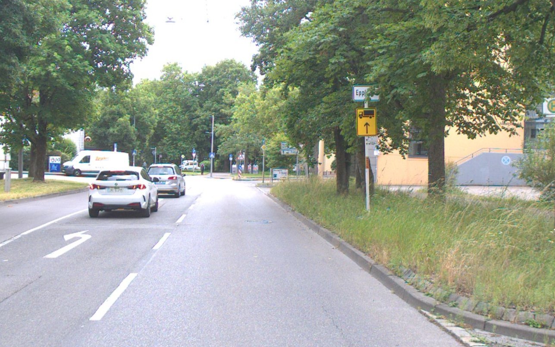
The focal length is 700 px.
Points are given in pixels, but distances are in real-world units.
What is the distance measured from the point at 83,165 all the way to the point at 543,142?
50493mm

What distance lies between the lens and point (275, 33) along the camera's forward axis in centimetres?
2430

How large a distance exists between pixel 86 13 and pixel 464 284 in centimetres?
3131

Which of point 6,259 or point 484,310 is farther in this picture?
point 6,259

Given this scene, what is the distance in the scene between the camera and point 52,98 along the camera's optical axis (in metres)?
37.5

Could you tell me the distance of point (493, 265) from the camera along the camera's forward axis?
25.2 ft

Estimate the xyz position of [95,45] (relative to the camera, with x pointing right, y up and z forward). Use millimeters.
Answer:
(-9769, 6566, 37023)

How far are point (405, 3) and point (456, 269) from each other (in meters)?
8.14

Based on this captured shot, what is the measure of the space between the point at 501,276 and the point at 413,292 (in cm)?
116

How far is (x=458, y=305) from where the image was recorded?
7424mm

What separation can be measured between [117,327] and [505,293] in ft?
12.7

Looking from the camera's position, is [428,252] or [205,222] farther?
[205,222]

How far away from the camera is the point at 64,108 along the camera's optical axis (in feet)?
129

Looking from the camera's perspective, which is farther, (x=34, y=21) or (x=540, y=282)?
(x=34, y=21)

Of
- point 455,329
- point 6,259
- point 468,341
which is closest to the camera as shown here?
point 468,341

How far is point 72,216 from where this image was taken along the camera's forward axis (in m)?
20.9

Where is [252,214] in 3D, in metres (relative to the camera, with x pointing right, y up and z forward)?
(-0.83, -1.26, 22.78)

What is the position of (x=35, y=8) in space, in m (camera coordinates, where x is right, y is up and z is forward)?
(-6.87, 4.47, 19.49)

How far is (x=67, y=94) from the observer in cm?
3732

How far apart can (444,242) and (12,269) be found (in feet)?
20.5

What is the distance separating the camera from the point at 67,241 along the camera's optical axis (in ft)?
46.3

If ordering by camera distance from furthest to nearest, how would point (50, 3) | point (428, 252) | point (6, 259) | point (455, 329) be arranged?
point (50, 3), point (6, 259), point (428, 252), point (455, 329)

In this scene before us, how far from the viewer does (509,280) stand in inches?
286
